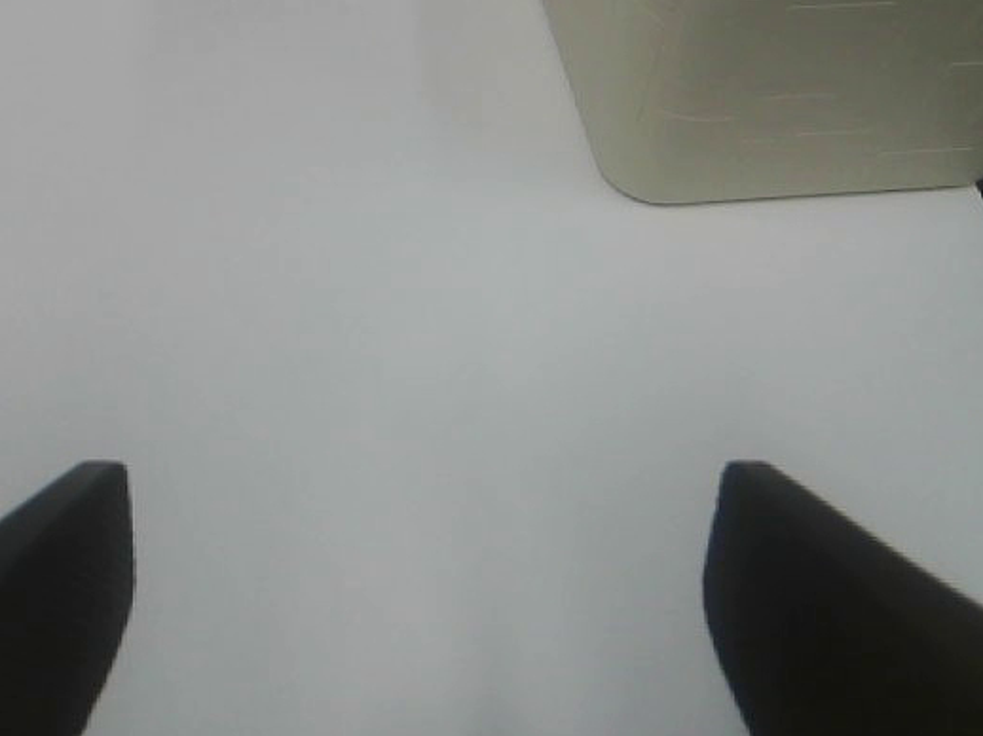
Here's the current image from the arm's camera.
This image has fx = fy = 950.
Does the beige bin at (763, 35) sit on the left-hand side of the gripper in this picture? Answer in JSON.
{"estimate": false}
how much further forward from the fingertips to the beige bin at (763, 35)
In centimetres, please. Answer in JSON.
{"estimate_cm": 27.2}
